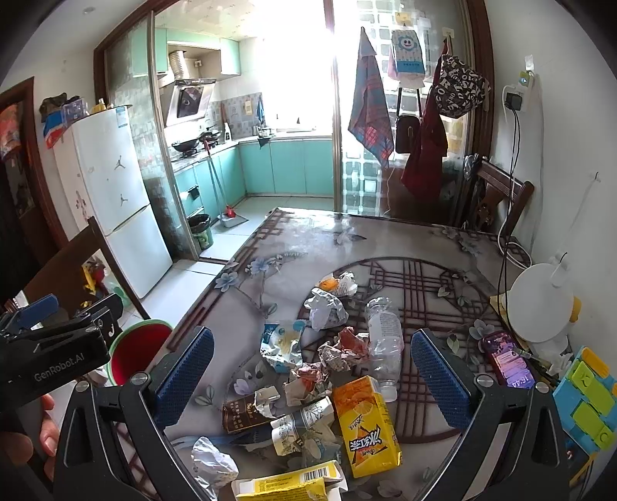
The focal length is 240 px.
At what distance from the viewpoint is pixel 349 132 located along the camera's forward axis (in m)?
1.052

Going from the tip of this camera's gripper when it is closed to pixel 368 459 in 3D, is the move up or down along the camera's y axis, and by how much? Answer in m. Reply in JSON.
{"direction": "down", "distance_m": 0.195}

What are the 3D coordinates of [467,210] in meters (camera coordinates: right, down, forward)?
(0.753, -0.238, 0.937)

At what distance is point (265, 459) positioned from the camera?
0.763ft

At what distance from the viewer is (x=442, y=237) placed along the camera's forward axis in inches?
24.93

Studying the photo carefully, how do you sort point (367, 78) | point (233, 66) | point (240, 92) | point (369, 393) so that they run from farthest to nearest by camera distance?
1. point (240, 92)
2. point (233, 66)
3. point (367, 78)
4. point (369, 393)

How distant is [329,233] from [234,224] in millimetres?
1918

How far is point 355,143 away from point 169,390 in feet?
4.038

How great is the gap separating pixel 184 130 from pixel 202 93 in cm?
49.6

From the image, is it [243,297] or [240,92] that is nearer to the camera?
[243,297]

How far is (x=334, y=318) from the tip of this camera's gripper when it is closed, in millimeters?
279

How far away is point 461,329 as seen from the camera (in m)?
0.377

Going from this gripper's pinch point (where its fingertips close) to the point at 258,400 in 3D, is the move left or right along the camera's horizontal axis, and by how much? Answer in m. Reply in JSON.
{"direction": "left", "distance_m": 0.071}

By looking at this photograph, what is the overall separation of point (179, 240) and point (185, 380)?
211.6 centimetres

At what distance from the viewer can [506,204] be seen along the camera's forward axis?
656mm

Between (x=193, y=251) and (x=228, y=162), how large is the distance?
47.41 inches

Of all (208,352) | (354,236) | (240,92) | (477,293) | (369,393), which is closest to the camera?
(208,352)

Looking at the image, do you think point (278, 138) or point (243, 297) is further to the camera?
point (278, 138)

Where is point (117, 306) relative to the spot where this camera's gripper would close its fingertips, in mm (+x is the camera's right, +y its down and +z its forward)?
(-142, -3, 1)

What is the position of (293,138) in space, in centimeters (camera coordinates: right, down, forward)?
(-18.3, -137.4, 244.2)

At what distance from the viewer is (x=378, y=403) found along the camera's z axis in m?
0.248

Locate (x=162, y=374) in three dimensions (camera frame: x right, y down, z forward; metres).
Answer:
(-0.056, 0.044, 0.070)

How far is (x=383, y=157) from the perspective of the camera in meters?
1.030

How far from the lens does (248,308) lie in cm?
46.7

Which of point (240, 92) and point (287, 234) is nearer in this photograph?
point (287, 234)

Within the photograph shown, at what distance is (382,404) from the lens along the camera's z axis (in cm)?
24.9

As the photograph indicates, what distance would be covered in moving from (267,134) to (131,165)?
1733 millimetres
